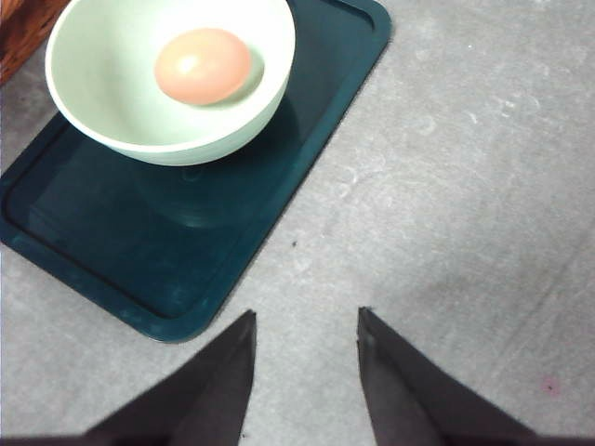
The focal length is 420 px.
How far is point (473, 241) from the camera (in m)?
0.252
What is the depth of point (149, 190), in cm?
26.4
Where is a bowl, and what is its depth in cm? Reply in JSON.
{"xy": [103, 103], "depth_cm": 25.3}
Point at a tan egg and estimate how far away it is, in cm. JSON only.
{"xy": [202, 65], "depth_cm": 24.6}
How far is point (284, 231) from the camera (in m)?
0.256
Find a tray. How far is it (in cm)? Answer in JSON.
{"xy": [112, 242], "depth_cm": 25.3}
